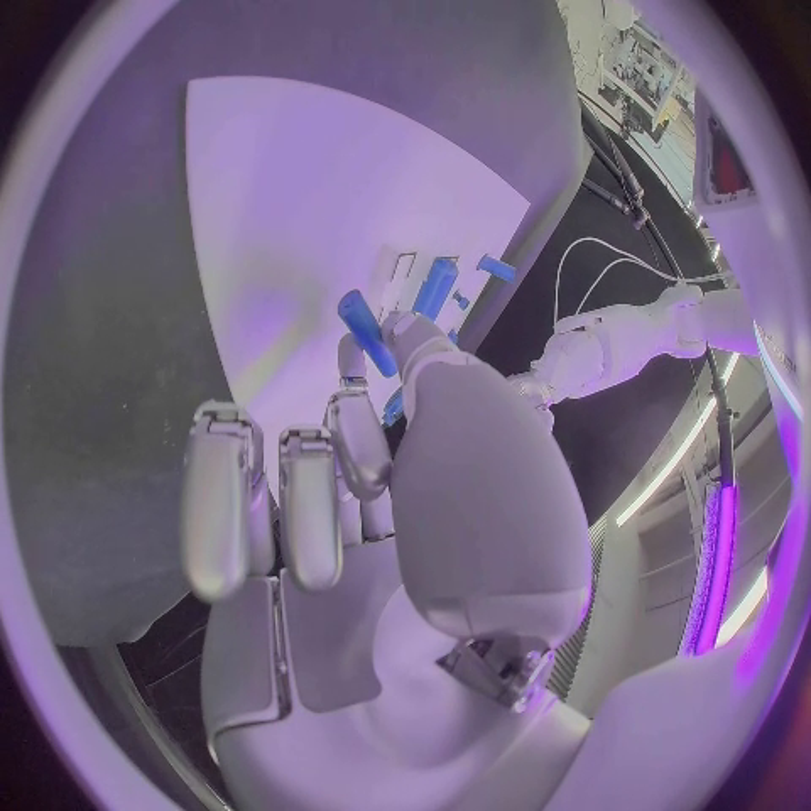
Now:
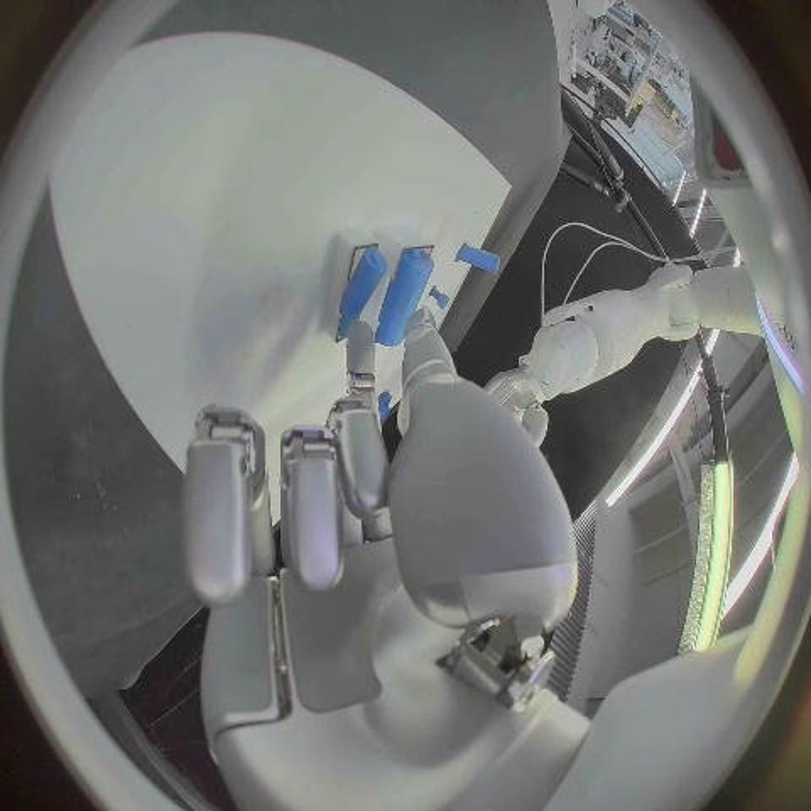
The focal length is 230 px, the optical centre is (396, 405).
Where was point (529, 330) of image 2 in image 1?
[542, 338]
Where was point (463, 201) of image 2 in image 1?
[485, 219]
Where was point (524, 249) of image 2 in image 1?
[543, 261]
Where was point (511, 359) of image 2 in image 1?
[523, 363]
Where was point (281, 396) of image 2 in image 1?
[325, 369]
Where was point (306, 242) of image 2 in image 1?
[363, 247]
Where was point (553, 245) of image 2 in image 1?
[568, 258]
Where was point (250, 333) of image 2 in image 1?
[314, 311]
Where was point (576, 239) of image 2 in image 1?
[591, 253]
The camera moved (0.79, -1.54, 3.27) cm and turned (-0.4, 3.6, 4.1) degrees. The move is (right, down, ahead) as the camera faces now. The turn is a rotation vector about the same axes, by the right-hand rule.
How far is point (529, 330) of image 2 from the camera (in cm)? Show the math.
Match in image 1: (542, 338)
Lens distortion: too large to triangulate
Estimated depth ≈ 67.5 cm
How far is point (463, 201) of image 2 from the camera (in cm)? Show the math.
Match in image 1: (485, 219)
Lens distortion: too large to triangulate
Estimated depth ≈ 17.5 cm
